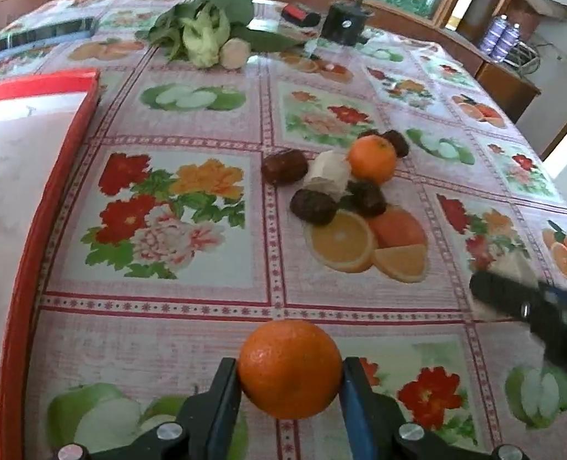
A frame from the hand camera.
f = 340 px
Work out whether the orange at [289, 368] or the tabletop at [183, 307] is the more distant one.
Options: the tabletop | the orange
the tabletop
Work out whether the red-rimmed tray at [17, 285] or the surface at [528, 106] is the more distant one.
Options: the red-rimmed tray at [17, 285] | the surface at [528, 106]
the surface at [528, 106]
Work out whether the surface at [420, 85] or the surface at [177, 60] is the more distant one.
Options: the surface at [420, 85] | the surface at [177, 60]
the surface at [420, 85]
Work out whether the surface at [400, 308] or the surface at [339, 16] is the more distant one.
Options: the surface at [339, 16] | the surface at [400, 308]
the surface at [339, 16]
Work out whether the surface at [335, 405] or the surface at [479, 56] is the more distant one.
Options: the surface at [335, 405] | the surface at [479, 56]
the surface at [479, 56]
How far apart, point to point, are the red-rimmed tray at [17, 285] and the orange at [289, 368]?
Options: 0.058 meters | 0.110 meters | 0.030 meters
0.110 meters
